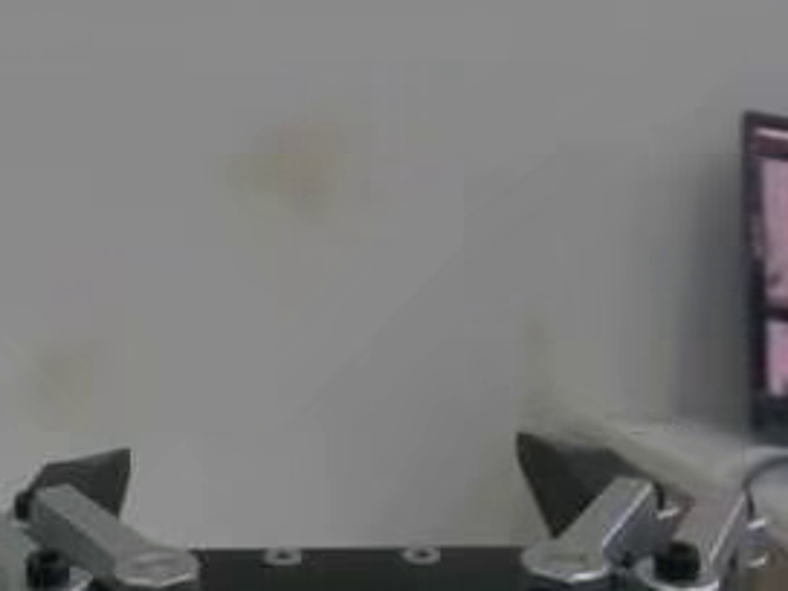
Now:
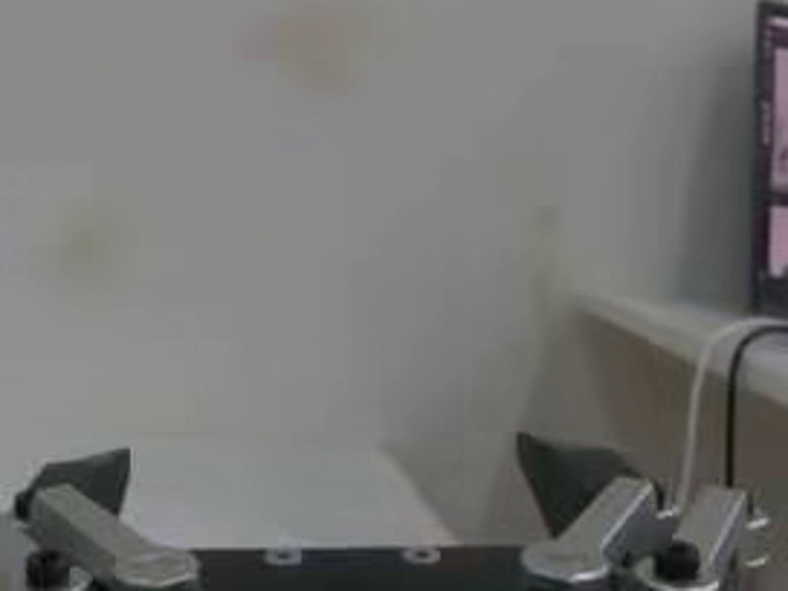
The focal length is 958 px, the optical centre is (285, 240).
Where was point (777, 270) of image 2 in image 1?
[778, 388]
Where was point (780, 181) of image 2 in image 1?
[775, 295]
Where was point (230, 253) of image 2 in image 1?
[211, 383]
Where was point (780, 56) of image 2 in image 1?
[768, 167]
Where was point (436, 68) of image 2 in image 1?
[418, 188]
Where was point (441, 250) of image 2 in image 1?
[430, 374]
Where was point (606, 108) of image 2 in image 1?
[594, 224]
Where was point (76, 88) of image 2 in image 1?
[51, 218]
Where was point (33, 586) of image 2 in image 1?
on the gripper
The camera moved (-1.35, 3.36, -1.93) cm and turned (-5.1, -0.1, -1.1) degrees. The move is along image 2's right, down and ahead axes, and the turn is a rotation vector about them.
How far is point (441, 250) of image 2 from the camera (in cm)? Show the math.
In image 1: (430, 374)
Lens distortion: small
Corrected for the turn = (430, 374) rotated by (5.1, 0.1, 1.1) degrees = (429, 291)
Parallax in y = 291 - 250 = 41 px
Pixels from centre = 291 - 240 = 51 px
Depth = (focal length × move down - pixels from centre × move ahead) / parallax = (958 × 3.36 - 51 × (-1.93)) / 41 = (3218.88 - (-98.43)) / 41 = 3317.31 / 41 = 80.9 cm
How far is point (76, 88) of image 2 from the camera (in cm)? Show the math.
In image 1: (51, 218)
Lens distortion: small
Corrected for the turn = (51, 218) rotated by (5.1, 0.1, 1.1) degrees = (53, 128)
Parallax in y = 128 - 88 = 40 px
Pixels from centre = 128 - 240 = -112 px
Depth = (focal length × move down - pixels from centre × move ahead) / parallax = (958 × 3.36 - (-112) × (-1.93)) / 40 = (3218.88 - 216.16) / 40 = 3002.72 / 40 = 75.1 cm
